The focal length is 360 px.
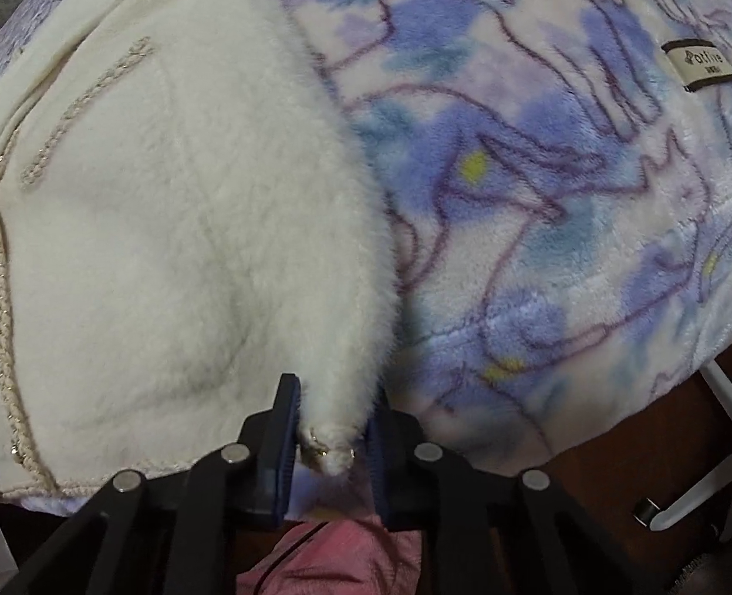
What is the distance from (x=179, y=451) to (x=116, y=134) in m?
0.15

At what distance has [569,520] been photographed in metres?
0.06

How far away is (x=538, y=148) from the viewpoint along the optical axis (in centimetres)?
10.4

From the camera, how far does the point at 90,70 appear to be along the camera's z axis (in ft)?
0.51

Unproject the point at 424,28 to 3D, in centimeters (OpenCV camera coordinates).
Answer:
(2.6, -10.7, 11.4)

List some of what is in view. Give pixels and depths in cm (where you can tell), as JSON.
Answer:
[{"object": "blanket", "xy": [563, 150], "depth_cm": 10.2}, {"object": "jacket", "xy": [162, 215], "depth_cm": 12.4}, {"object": "sewn label", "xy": [701, 66]}]

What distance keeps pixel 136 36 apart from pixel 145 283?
0.540 ft

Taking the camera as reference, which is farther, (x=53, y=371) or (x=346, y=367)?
(x=53, y=371)

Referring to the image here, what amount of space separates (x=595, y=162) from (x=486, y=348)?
75 mm

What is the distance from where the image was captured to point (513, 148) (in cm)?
10.6

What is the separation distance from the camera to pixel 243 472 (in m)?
0.07

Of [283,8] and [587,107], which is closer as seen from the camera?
[587,107]

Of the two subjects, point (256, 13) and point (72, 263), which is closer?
point (256, 13)

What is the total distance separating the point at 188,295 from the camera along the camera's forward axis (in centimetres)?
12.2

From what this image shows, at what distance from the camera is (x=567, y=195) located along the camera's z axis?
103 mm

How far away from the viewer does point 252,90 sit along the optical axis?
0.12 metres

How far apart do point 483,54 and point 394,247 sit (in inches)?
3.27

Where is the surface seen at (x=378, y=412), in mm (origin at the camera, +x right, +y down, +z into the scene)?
(4, 32, 97)
